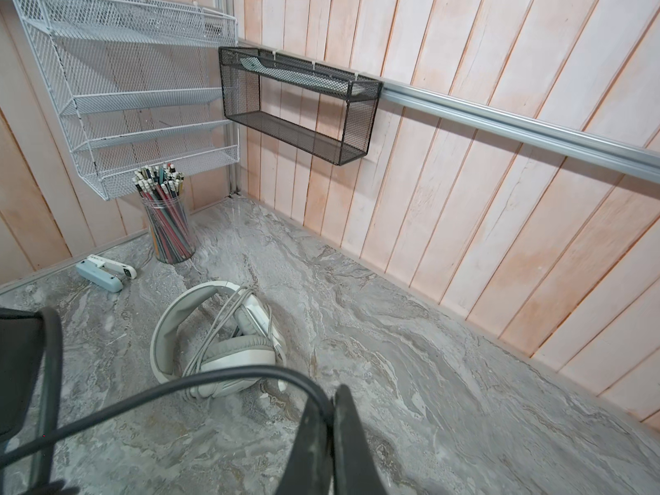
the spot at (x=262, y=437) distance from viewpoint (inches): 15.6
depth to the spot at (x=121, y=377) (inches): 16.8
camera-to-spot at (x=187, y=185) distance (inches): 30.7
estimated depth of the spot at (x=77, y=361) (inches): 17.0
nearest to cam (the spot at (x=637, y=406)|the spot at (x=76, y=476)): spot at (x=76, y=476)
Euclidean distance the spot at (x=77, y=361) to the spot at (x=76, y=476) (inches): 6.3
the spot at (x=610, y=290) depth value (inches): 18.8
